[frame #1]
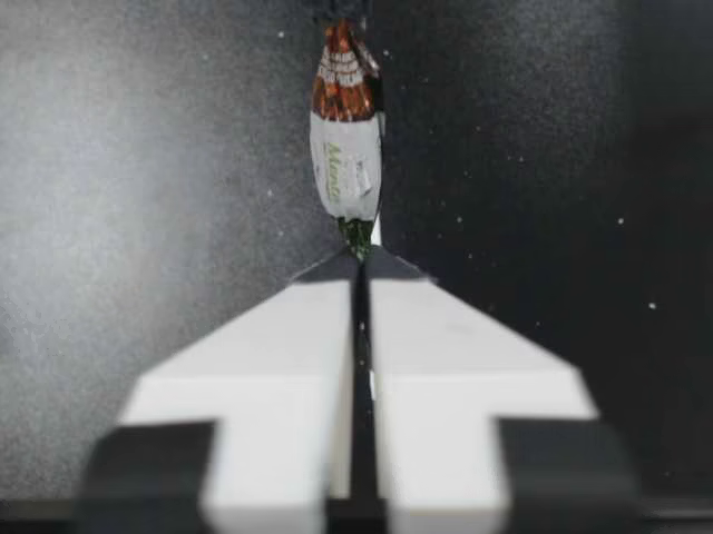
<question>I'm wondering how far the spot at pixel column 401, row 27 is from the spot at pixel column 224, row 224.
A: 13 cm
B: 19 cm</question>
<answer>A: 13 cm</answer>
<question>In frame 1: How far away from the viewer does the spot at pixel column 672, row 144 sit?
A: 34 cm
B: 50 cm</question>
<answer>A: 34 cm</answer>
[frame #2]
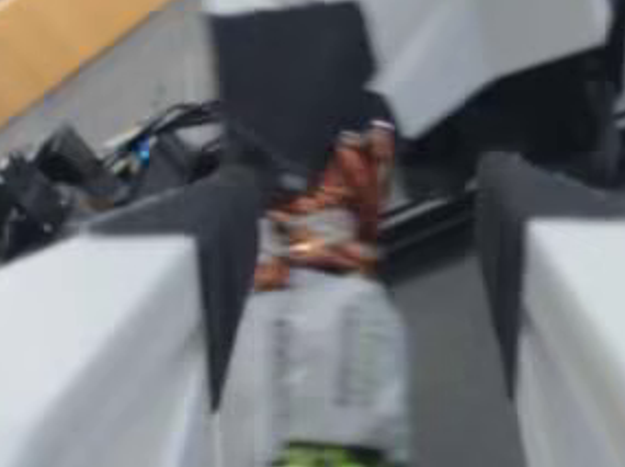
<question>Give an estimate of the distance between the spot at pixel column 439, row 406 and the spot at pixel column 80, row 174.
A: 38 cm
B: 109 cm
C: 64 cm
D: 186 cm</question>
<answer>A: 38 cm</answer>
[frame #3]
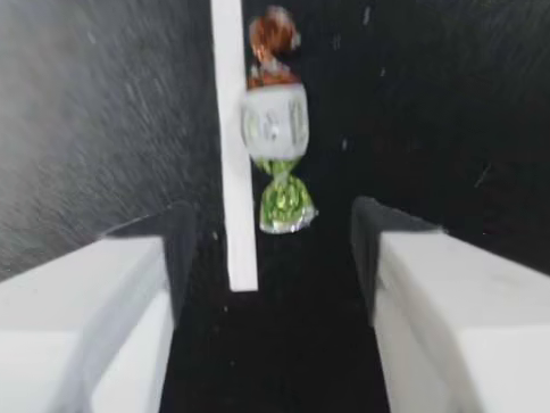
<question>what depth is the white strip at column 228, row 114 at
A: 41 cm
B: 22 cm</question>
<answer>B: 22 cm</answer>
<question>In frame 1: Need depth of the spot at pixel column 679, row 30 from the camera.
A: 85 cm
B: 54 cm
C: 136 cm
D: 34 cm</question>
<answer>D: 34 cm</answer>
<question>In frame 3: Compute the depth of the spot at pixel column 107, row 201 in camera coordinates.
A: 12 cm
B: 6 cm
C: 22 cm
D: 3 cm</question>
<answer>C: 22 cm</answer>
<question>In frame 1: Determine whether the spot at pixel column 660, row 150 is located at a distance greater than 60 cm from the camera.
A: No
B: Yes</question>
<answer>A: No</answer>
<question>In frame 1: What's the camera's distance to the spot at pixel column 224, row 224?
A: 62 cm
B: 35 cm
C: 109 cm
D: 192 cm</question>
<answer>B: 35 cm</answer>
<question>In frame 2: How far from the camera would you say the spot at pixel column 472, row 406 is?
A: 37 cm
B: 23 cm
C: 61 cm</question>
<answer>C: 61 cm</answer>
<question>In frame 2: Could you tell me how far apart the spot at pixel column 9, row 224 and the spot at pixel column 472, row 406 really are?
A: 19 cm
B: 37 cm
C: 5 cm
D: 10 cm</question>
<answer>B: 37 cm</answer>
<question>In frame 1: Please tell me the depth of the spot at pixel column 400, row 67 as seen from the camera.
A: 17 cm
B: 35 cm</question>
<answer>B: 35 cm</answer>
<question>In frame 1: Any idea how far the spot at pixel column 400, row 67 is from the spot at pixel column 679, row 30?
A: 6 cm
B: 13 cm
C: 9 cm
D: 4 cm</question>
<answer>B: 13 cm</answer>
